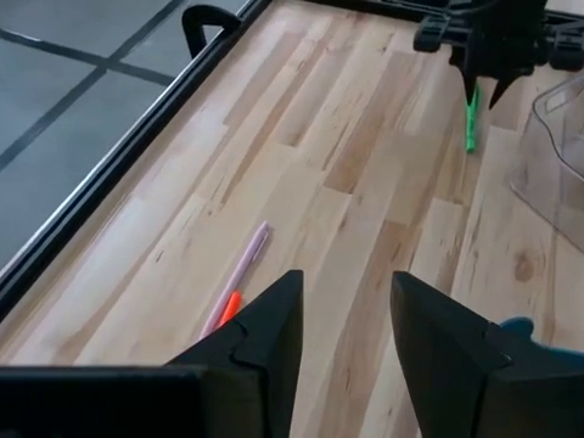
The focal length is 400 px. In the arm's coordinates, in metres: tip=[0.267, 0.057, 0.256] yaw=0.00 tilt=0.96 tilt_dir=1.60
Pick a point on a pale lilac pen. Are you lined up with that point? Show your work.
Pale lilac pen: at (262, 232)
Where the gripper would land if lowered vertically: (341, 426)
Offset right in the image: about -0.081 m
Offset up in the image: about 0.189 m
Image right, in the arm's axes = (cos(yaw), sin(yaw)) = (cos(0.00), sin(0.00)) = (1.000, 0.000)
Image up, in the arm's axes = (-sin(yaw), cos(yaw)) = (0.000, 1.000)
Move = offset right * image right + offset up * image up = -0.081 * (1.000, 0.000) + 0.189 * (0.000, 1.000) = (-0.081, 0.189) m
New position = tip + move = (0.267, 0.057) + (-0.081, 0.189) = (0.186, 0.246) m
Length of the move = sqrt((-0.081)^2 + 0.189^2) = 0.206 m
Lined up (within 0.02 m)? 0.206 >= 0.02, so no
